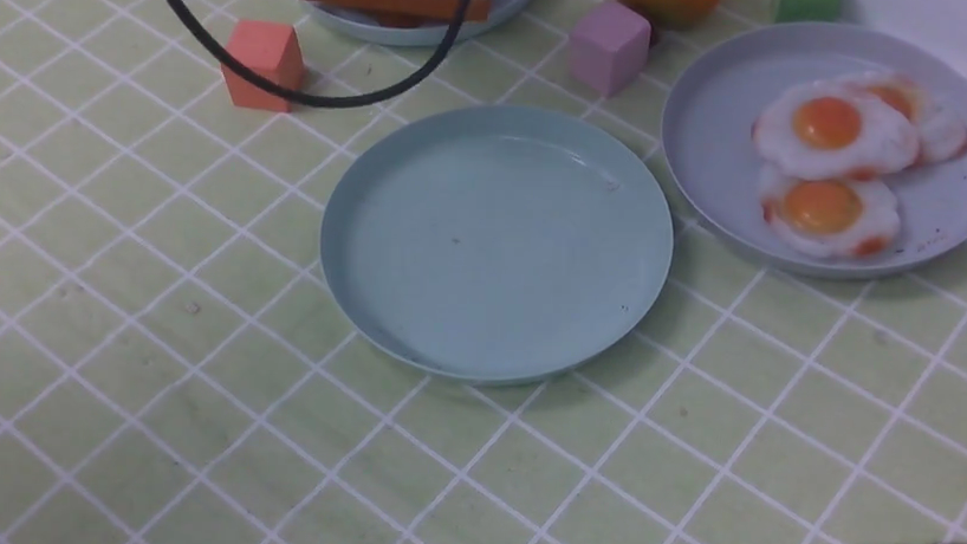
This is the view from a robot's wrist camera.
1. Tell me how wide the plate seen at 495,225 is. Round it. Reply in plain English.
The plate seen at 495,225: about 0.19 m.
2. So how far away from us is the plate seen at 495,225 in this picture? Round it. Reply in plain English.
I'd say 0.59 m.
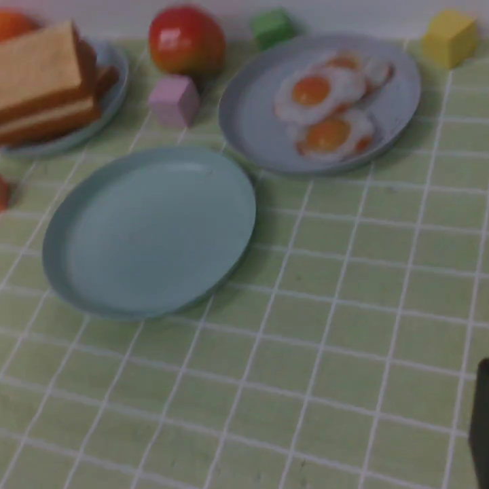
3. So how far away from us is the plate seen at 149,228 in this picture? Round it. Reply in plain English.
I'd say 0.53 m.
